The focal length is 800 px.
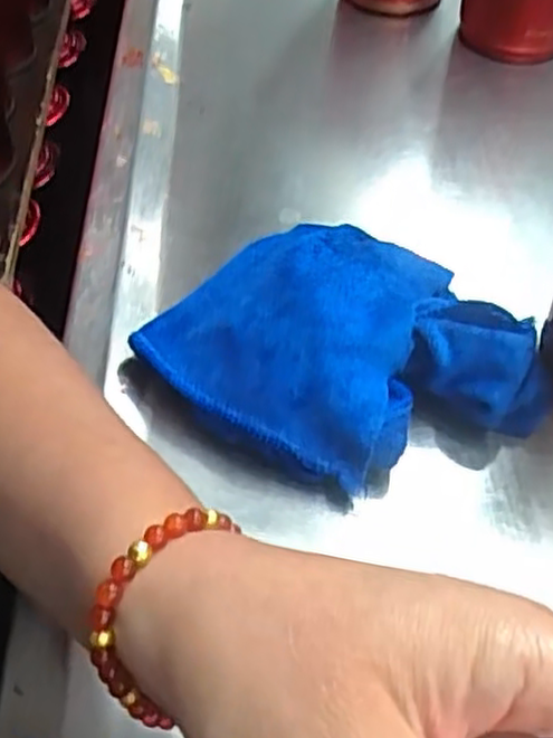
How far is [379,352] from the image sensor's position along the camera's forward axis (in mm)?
331

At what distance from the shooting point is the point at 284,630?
17.3 centimetres

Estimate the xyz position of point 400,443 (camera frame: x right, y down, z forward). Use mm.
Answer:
(51, 30, 334)

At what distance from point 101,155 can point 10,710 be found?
0.292 metres

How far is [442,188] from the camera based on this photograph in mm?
447

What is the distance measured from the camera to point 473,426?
0.356 meters

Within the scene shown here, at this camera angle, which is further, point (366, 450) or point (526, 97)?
point (526, 97)

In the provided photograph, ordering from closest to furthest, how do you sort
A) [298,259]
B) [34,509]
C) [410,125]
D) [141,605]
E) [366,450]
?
1. [141,605]
2. [34,509]
3. [366,450]
4. [298,259]
5. [410,125]

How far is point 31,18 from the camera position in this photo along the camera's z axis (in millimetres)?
759

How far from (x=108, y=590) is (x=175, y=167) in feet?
1.049

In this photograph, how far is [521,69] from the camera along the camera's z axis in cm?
50.3

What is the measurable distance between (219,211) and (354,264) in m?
0.116

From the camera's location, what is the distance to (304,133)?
0.468m

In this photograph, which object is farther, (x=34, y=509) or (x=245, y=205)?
(x=245, y=205)

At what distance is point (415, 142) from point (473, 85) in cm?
6.4

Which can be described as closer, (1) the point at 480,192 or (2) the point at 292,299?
(2) the point at 292,299

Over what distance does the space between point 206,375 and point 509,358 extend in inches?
5.06

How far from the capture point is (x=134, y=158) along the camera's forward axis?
0.455 metres

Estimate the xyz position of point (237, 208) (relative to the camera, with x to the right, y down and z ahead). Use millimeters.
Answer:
(-22, -90, 440)

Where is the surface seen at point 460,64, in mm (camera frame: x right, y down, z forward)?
(118, -195, 504)

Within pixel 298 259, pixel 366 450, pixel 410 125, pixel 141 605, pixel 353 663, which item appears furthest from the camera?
pixel 410 125

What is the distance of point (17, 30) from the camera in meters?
0.749

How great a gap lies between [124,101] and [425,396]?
26.5cm
